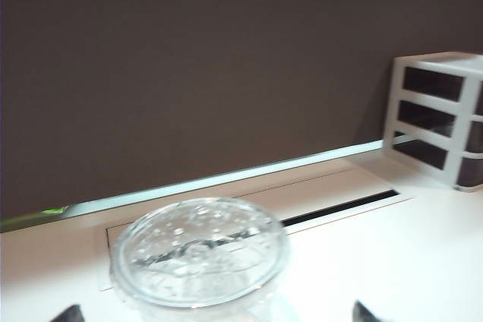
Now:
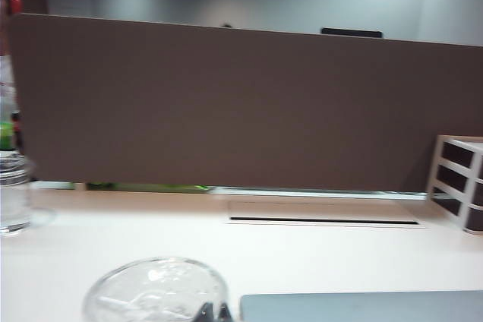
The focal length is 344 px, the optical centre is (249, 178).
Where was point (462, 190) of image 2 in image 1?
[448, 133]
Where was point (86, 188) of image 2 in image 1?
out of view
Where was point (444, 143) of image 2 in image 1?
[407, 69]
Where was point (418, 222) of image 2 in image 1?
[396, 191]
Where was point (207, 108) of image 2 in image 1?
[10, 65]
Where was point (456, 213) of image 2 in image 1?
[440, 166]
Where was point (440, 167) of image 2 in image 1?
[402, 103]
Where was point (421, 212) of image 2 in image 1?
[387, 170]
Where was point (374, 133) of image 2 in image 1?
[316, 68]
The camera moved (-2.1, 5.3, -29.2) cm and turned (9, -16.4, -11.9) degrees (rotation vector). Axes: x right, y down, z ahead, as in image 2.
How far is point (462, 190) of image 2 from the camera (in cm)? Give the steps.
Same point in image 1: (448, 133)
Lens distortion: small
With the camera's turn undone = (448, 133) rotated by (-9, 16.4, 11.9) degrees = (611, 248)
Disparity in x = 611 - 462 = 149 px
Pixels from centre = 611 - 249 = 362 px
Depth = (focal length × move right - pixels from centre × move ahead) / disparity = (344 × (-2.1) - 362 × (-29.2)) / 149 = (-722.4 - (-10570.4)) / 149 = 9848 / 149 = 66.1 cm
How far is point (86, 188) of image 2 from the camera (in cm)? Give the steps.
Same point in image 1: out of view, so can't triangulate
Depth by eye ≈ 73.8 cm
